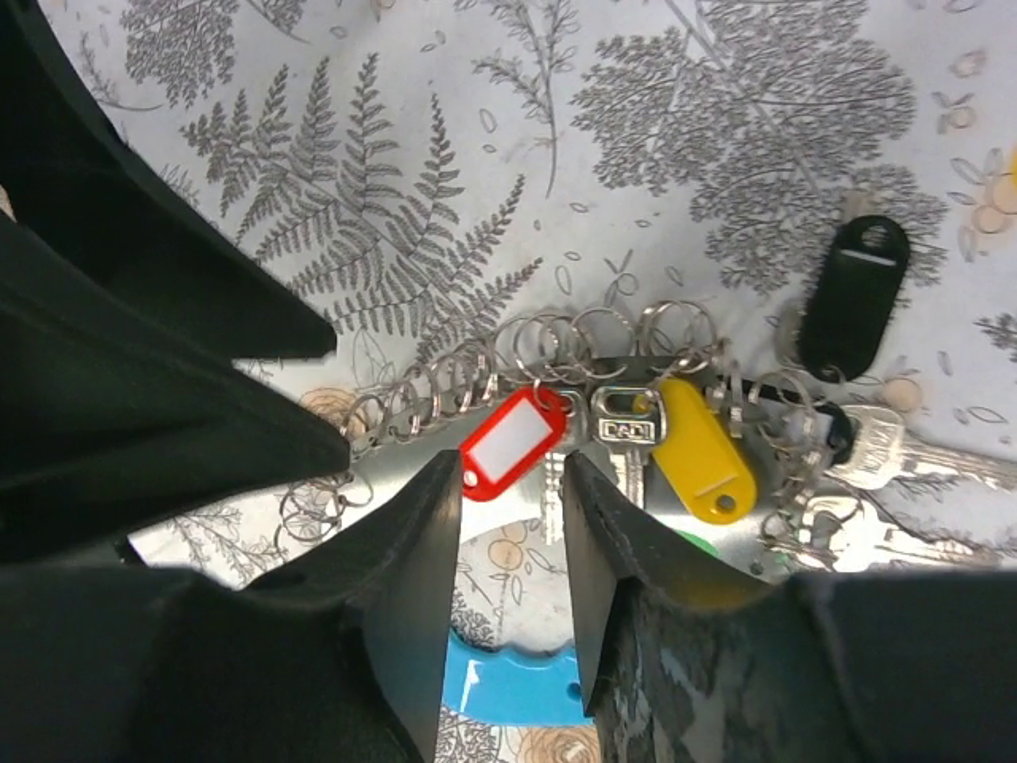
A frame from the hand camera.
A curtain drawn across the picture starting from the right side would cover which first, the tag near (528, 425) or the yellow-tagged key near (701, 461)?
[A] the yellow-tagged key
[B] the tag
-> [A] the yellow-tagged key
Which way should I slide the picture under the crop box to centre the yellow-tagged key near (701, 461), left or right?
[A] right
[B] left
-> [B] left
